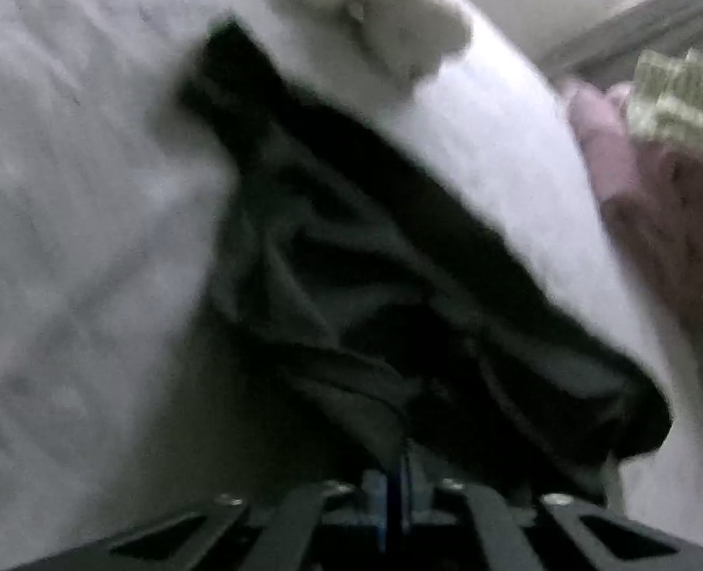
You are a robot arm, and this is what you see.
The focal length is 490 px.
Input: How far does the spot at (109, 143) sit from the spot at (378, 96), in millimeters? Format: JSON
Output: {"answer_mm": 316}
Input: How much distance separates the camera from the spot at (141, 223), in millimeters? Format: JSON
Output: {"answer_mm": 227}
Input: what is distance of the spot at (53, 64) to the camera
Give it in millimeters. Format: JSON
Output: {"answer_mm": 230}
